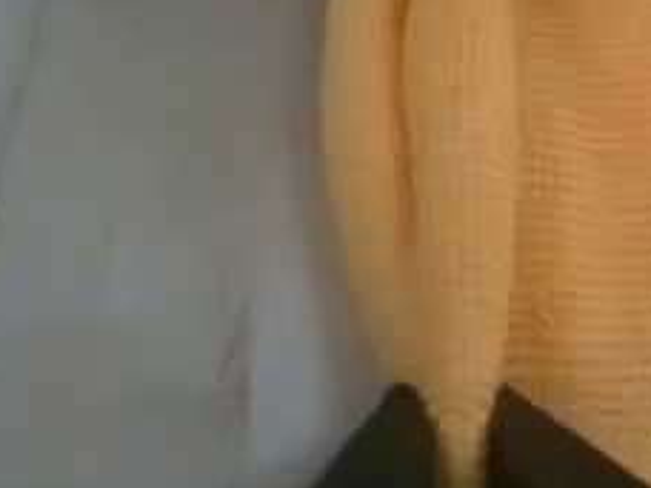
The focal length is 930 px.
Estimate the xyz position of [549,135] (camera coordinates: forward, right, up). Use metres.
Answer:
(0.121, 0.029, 0.014)

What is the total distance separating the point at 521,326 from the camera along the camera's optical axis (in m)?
0.11

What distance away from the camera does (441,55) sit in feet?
0.35

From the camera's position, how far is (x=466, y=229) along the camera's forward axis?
0.10m

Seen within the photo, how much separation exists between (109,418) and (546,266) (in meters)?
0.06

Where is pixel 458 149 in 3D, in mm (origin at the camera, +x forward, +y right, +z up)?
(103, 15, 10)

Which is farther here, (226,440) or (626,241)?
(626,241)

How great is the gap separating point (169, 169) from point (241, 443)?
32 millimetres

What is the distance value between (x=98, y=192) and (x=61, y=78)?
0.62 inches

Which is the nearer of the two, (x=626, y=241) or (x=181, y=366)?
(x=181, y=366)

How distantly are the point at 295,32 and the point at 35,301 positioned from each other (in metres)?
0.04

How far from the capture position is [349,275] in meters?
0.10

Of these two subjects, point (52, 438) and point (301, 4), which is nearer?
point (52, 438)

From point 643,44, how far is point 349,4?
0.147 ft

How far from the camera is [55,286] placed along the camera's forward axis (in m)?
0.10

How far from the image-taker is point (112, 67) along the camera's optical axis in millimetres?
107

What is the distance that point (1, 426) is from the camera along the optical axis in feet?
0.28

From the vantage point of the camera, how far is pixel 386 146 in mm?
105

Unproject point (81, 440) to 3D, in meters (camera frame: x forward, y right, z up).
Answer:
(0.087, -0.023, -0.019)

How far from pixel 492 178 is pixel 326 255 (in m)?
0.02

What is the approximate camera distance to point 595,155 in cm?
12.1
